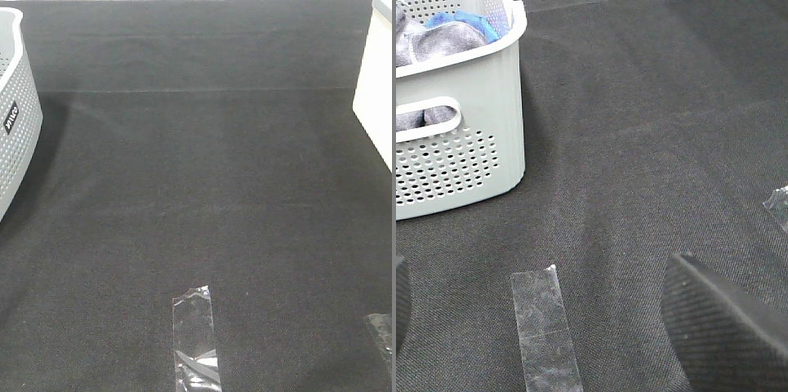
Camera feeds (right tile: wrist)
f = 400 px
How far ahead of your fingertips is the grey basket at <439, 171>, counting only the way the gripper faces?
approximately 26.4 cm
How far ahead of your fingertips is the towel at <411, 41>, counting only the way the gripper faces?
approximately 37.2 cm
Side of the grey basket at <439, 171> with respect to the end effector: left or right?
left
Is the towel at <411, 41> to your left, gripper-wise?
yes
